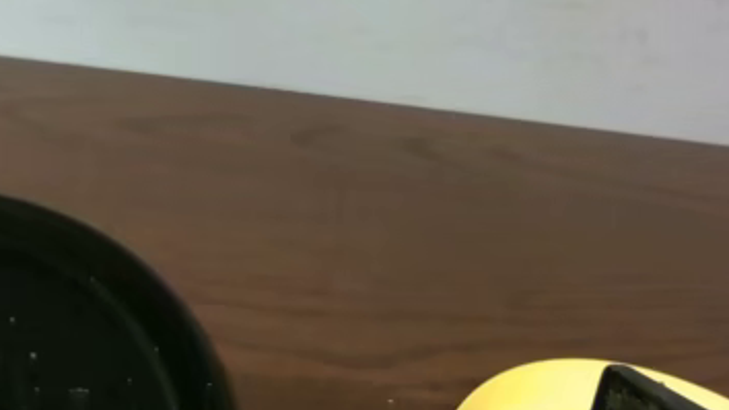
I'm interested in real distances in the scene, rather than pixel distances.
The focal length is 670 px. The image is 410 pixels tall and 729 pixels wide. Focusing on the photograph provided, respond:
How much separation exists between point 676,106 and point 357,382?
466mm

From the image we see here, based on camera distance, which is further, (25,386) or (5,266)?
(5,266)

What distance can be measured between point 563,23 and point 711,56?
0.443 feet

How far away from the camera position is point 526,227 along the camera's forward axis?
0.491 metres

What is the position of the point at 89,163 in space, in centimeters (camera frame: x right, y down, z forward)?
(-19.5, -2.9, 45.0)

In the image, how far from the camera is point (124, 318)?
326 mm

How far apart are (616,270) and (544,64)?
233mm

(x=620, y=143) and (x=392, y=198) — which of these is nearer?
(x=392, y=198)

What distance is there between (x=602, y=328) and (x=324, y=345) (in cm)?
16.6

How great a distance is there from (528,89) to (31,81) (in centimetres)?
44.5

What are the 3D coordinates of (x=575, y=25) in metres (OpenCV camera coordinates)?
(0.180, -0.156, 0.610)

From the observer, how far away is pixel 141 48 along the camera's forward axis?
1.885 feet

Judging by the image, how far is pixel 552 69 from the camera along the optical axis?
0.631 metres

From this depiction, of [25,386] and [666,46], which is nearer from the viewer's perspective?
[25,386]

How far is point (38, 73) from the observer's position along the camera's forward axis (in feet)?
1.824

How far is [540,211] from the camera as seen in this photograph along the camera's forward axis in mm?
516

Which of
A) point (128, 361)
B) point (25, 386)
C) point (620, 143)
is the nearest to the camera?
point (25, 386)

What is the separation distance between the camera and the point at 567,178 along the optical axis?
1.870ft

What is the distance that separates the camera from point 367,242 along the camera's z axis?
438 mm

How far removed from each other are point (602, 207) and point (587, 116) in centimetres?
15.0

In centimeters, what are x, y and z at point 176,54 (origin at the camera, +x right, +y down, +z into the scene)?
(-17.0, -13.6, 58.1)

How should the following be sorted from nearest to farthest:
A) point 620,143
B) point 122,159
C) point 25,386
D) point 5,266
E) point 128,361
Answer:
point 25,386 → point 128,361 → point 5,266 → point 122,159 → point 620,143

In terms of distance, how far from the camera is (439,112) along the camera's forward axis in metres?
0.637
